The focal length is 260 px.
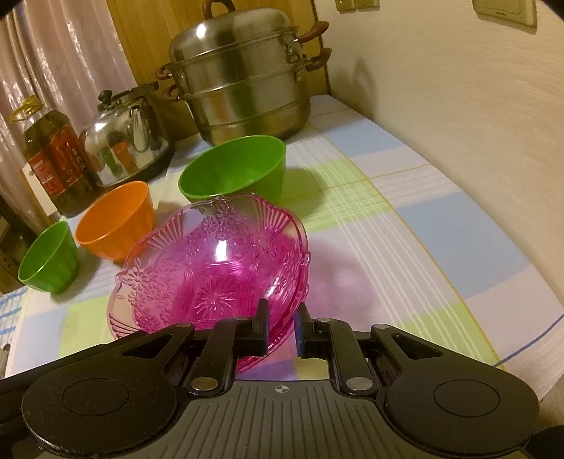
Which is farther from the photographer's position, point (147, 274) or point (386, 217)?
point (386, 217)

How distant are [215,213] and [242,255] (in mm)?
44

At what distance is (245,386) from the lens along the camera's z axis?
56mm

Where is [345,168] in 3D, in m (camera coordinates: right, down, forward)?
(0.103, -0.118, 0.397)

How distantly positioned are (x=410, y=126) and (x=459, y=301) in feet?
1.062

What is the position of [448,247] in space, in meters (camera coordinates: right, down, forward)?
(0.189, 0.004, 0.254)

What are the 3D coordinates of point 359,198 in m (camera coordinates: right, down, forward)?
(0.106, -0.060, 0.341)

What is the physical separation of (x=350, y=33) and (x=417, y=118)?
26.2 cm

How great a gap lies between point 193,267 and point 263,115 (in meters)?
0.342

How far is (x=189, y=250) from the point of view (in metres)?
0.226

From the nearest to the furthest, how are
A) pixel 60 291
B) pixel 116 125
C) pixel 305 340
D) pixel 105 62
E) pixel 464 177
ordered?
pixel 305 340
pixel 464 177
pixel 60 291
pixel 116 125
pixel 105 62

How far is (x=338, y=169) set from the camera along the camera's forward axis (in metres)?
0.399

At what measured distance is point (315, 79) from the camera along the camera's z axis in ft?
2.111

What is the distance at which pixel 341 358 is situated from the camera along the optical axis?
69 mm

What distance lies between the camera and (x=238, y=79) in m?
0.392

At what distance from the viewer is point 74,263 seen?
1.204 feet

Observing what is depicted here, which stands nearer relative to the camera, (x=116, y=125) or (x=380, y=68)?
(x=380, y=68)

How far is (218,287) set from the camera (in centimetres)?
21.7

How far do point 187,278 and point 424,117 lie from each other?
40.8 cm

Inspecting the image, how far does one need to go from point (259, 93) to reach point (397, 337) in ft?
1.495

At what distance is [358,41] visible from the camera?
411 millimetres

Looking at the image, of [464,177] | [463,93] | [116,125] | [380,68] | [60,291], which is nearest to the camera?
[463,93]

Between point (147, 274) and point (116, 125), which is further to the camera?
point (116, 125)
